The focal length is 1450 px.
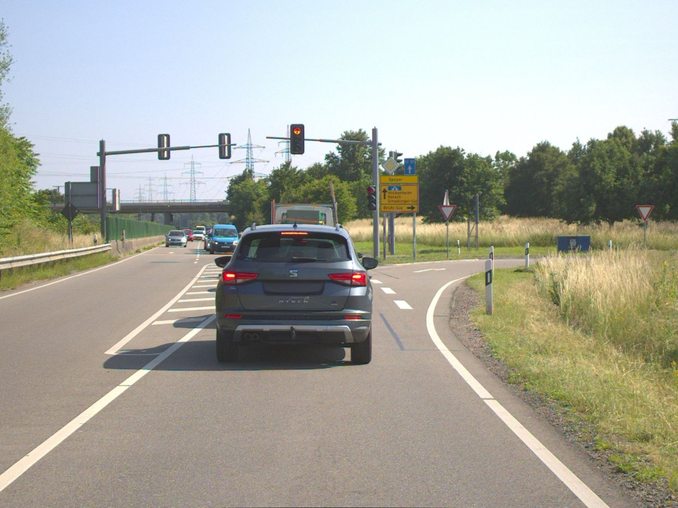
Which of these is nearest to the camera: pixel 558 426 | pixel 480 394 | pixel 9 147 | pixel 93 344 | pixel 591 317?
pixel 558 426

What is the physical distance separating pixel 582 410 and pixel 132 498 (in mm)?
5688

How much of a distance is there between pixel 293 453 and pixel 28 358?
25.6 feet

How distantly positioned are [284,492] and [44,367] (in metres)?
8.01

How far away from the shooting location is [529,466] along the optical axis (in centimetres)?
964

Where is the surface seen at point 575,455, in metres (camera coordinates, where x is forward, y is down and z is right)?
(10.05, 1.38, 1.63)

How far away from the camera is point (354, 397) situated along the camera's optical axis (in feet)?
43.9

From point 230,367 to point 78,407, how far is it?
12.5ft

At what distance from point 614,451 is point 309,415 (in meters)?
2.79

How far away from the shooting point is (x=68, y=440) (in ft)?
34.1

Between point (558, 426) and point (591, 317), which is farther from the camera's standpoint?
point (591, 317)

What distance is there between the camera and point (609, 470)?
9.46 m

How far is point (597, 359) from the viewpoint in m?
18.3

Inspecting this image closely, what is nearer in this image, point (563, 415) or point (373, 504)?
point (373, 504)

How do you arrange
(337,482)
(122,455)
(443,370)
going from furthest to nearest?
(443,370)
(122,455)
(337,482)

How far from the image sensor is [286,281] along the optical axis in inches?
624

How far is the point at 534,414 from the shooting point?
12.3 metres

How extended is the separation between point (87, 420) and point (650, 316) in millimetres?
11798

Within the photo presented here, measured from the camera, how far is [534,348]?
61.8ft

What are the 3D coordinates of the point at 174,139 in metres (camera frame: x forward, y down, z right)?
(78.29, -6.13, -8.88)

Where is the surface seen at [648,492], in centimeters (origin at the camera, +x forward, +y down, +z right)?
(857, 140, 182)

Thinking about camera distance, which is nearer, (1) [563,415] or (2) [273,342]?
(1) [563,415]

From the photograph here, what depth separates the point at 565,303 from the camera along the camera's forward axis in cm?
2953
